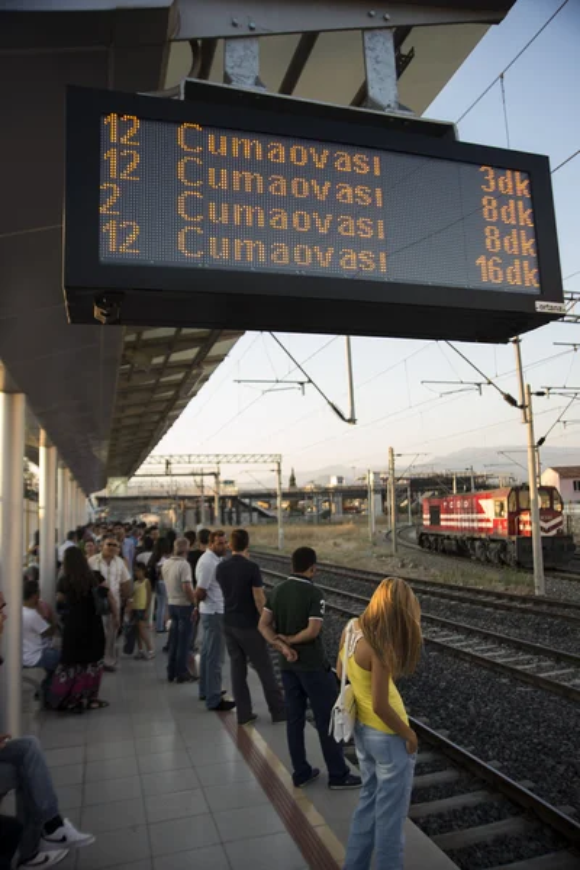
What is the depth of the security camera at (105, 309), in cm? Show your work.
Endpoints: (107, 293), (107, 325)
True span ~ 16.5 cm
Apparent span = 325 - 293 = 32 px
Focal length ~ 670 px
Depth = focal length * true span / apparent span = 670 * 16.5 / 32 = 345.5 cm
